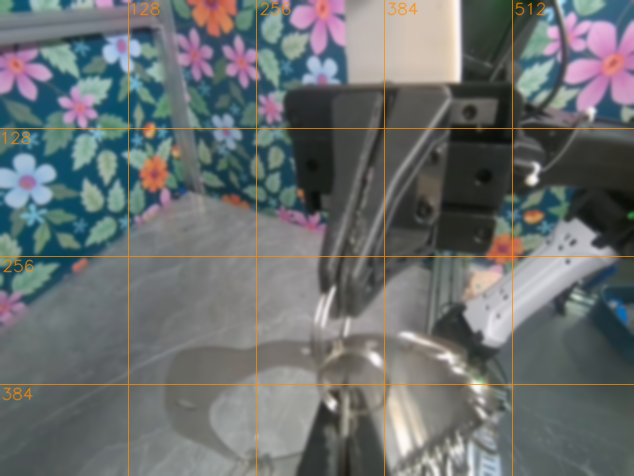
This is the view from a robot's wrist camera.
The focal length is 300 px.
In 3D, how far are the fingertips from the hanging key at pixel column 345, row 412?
~1.5 cm
